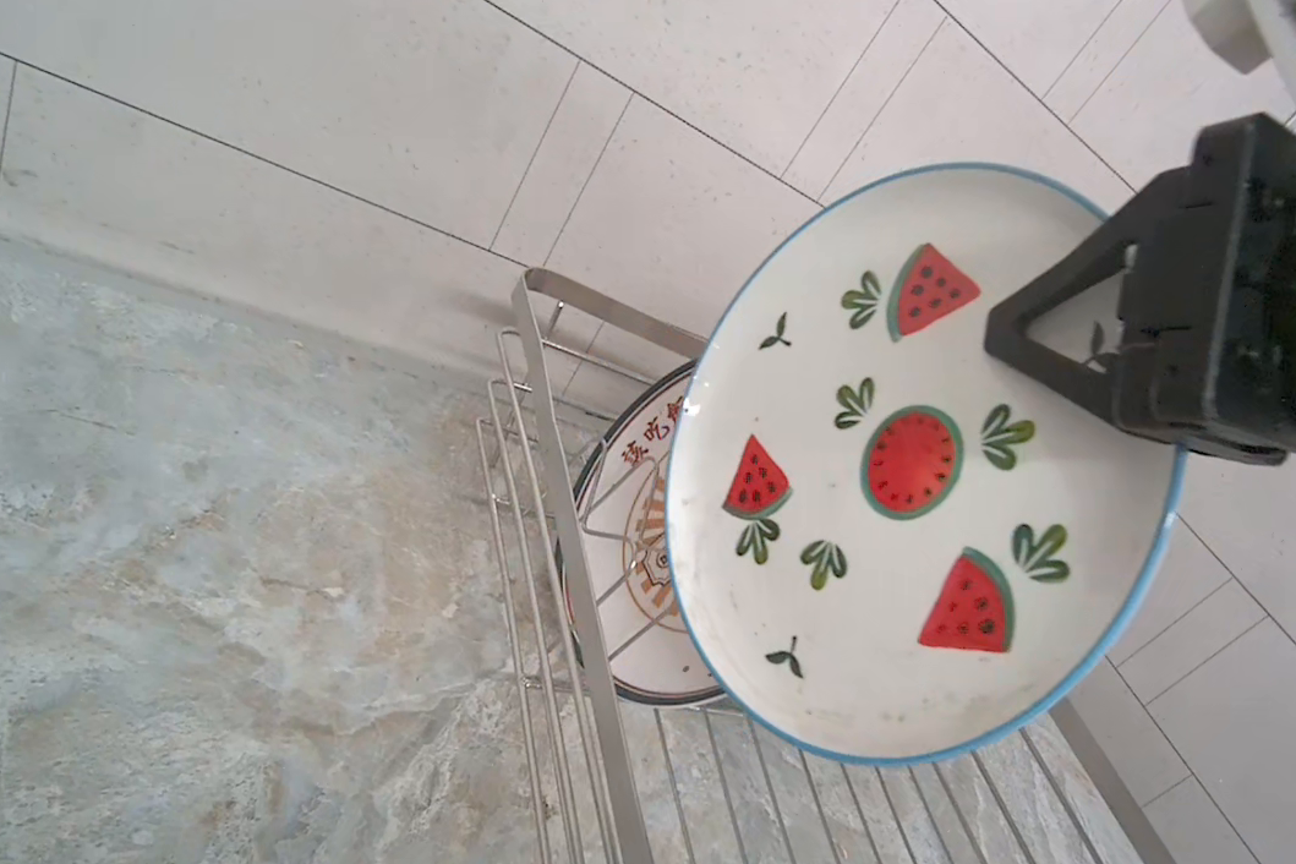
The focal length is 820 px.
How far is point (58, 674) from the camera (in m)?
0.277
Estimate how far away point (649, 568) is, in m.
0.414
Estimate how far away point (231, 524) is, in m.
0.357
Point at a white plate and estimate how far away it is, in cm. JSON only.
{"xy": [996, 550], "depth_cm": 27.5}
